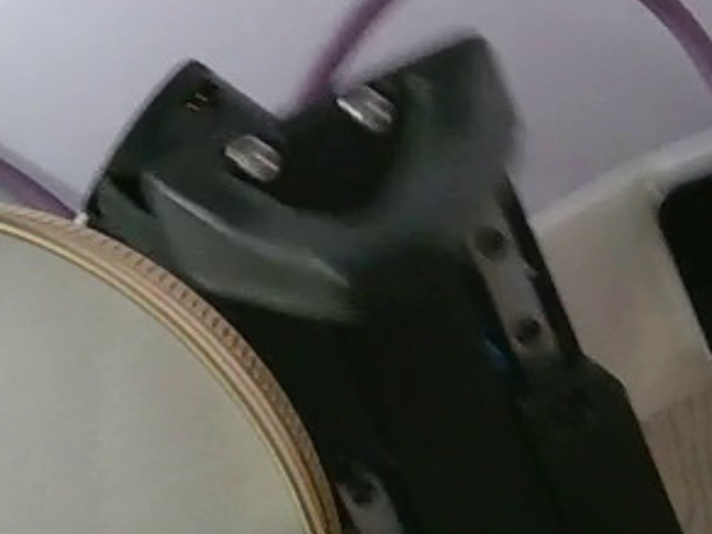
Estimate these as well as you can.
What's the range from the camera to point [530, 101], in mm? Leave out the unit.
647
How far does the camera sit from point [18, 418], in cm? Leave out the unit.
9.4
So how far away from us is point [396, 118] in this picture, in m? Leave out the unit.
0.160
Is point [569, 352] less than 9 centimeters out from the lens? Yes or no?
No.
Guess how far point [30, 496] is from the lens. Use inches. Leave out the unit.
3.8
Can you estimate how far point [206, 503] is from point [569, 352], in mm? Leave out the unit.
114
